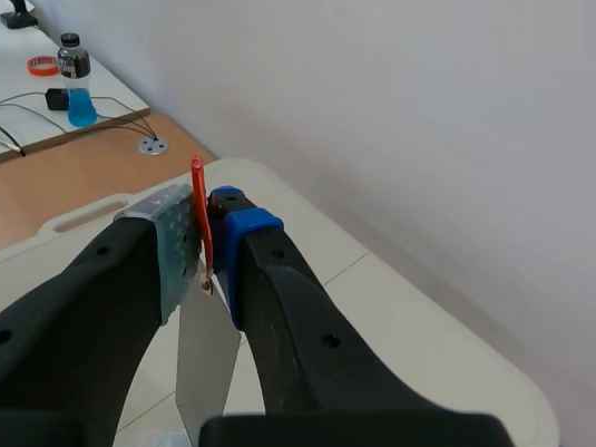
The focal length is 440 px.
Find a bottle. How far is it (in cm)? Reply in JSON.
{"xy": [75, 61], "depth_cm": 97.5}
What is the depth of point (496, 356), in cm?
50.2
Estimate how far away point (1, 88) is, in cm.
116.9
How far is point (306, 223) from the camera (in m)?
0.624
